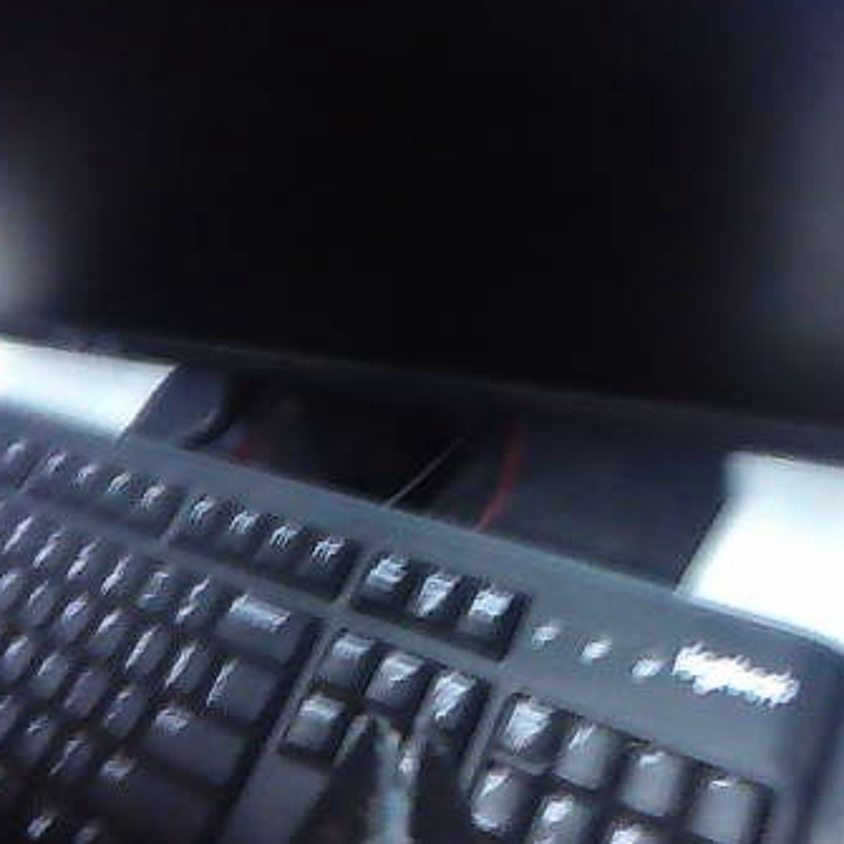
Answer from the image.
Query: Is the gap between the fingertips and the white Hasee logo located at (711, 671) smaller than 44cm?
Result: yes
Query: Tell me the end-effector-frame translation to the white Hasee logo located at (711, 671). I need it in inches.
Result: right by 2.4in; down by 6.4in; forward by 5.7in
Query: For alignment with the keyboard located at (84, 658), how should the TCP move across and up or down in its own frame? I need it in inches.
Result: left by 5.3in; down by 8.8in
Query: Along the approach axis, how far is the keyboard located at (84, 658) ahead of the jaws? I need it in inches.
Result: 7.8in
